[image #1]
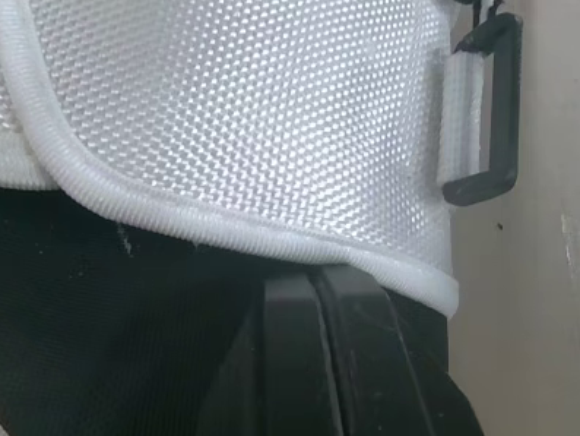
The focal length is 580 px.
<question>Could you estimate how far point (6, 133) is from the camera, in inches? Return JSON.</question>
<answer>{"value_in": 3.5}</answer>
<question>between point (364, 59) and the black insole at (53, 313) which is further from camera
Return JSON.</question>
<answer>{"value": "point (364, 59)"}</answer>
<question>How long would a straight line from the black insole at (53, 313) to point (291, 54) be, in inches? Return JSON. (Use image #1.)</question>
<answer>{"value_in": 2.4}</answer>
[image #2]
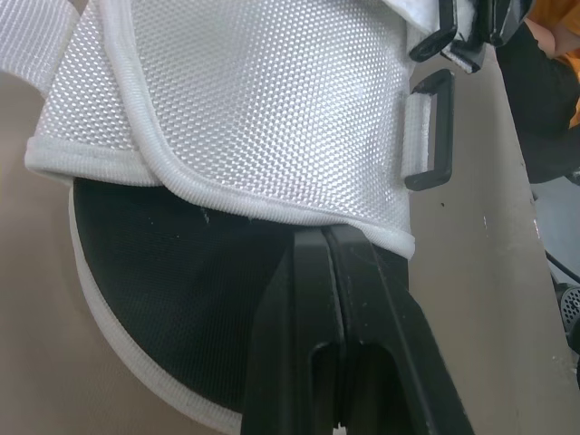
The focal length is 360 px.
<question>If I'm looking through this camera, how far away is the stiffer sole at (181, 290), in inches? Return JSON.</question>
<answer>{"value_in": 3.5}</answer>
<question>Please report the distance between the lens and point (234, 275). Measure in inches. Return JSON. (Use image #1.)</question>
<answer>{"value_in": 3.7}</answer>
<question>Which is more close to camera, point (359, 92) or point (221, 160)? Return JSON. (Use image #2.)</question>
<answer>{"value": "point (221, 160)"}</answer>
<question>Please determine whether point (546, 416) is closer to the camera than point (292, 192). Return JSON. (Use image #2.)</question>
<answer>{"value": false}</answer>
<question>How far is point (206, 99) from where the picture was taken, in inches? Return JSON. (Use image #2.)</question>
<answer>{"value_in": 3.6}</answer>
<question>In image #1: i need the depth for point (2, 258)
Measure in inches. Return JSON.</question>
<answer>{"value_in": 3.4}</answer>
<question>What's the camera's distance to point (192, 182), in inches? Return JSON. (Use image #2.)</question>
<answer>{"value_in": 3.4}</answer>
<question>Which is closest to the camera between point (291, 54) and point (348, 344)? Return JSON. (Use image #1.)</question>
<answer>{"value": "point (348, 344)"}</answer>
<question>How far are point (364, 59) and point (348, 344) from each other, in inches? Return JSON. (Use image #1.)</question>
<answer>{"value_in": 2.8}</answer>
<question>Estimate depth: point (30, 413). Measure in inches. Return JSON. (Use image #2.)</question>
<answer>{"value_in": 3.6}</answer>
